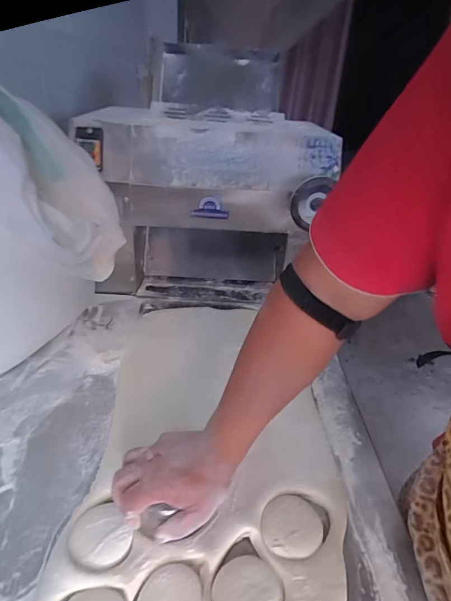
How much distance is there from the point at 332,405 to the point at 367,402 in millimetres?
1214

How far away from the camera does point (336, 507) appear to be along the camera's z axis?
1.598ft

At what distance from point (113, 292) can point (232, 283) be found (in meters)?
0.31

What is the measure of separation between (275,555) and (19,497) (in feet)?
1.09

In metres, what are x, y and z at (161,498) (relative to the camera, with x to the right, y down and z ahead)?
(-0.069, 0.216, 0.405)

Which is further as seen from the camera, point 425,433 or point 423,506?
point 425,433

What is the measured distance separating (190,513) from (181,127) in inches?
29.62

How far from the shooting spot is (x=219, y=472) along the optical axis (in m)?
0.42

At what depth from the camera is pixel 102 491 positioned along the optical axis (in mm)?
483

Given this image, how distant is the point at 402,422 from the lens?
1.65 metres

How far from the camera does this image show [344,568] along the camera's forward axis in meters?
0.43

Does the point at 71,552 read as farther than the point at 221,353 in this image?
No

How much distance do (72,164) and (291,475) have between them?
591 mm

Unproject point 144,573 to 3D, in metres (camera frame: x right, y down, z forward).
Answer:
(-0.089, 0.300, 0.407)

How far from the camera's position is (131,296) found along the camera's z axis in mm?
908

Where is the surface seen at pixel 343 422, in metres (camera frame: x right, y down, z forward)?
(0.200, 0.206, 0.628)

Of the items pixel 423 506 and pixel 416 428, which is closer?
pixel 423 506

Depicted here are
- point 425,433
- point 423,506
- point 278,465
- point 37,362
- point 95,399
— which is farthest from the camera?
point 425,433

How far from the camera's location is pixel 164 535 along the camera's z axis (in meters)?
0.41

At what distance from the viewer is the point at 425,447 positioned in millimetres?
1510

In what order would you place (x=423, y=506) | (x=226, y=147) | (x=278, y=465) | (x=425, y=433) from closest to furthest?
(x=423, y=506) → (x=278, y=465) → (x=226, y=147) → (x=425, y=433)

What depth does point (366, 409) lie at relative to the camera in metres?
1.70

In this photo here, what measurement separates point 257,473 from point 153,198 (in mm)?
596
